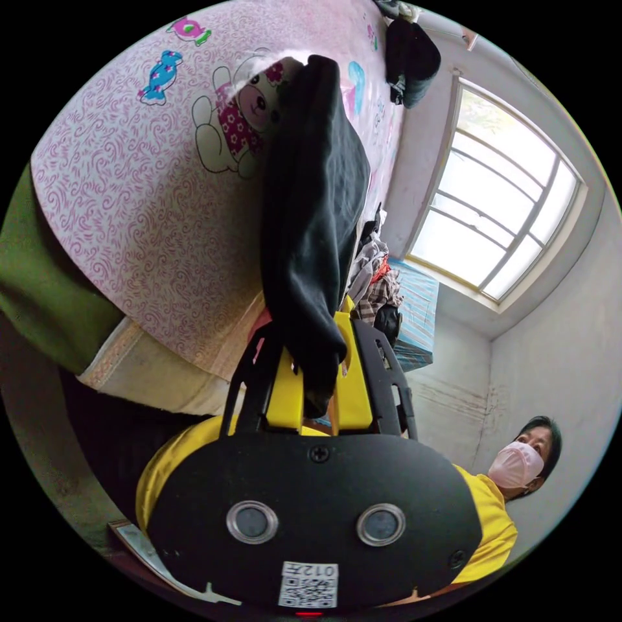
Looking at this photo, what's the depth of the point at x=420, y=353?
A. 2.48 metres
B. 1.66 metres
C. 1.11 metres
Answer: B
I'd like the distance from the camera to the point at x=454, y=222.
A. 1.72 metres
B. 2.56 metres
Answer: A
depth from camera for the point at x=426, y=384
A. 2.11 metres
B. 3.01 metres
Answer: A
